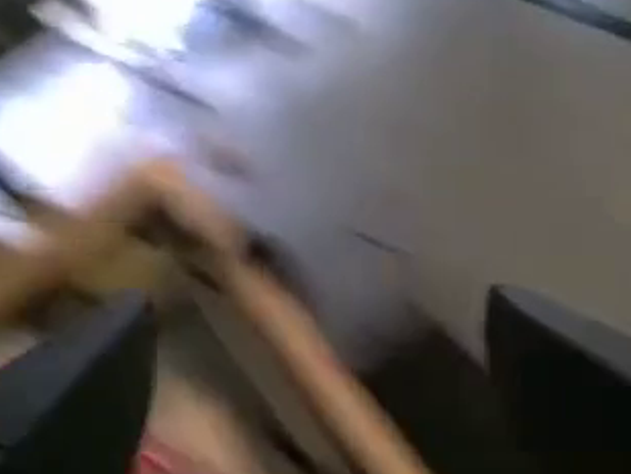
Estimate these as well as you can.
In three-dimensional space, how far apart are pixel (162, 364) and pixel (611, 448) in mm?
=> Around 596 millimeters, point to point.
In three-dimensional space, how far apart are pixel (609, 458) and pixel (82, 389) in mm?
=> Around 60 millimeters, point to point.
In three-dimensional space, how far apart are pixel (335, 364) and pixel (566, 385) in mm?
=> Around 493 millimeters, point to point.
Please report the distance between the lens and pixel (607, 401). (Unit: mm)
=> Looks like 78 millimeters.
